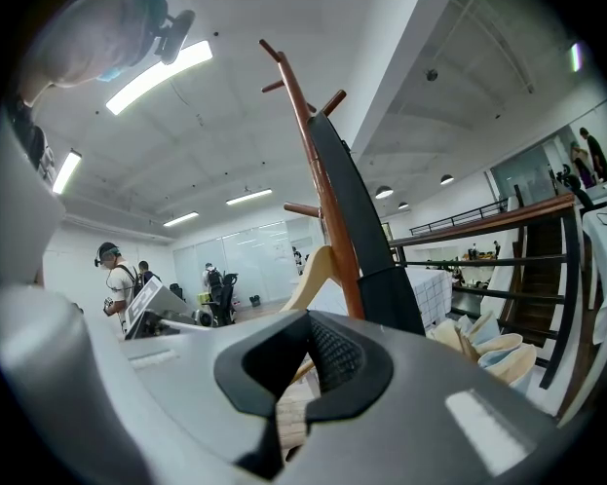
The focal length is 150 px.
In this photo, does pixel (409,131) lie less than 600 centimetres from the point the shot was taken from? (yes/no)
Yes.

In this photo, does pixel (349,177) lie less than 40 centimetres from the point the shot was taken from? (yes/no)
Yes.

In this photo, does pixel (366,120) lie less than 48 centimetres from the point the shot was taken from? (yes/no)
No.

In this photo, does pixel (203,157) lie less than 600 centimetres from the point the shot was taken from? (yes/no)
Yes.

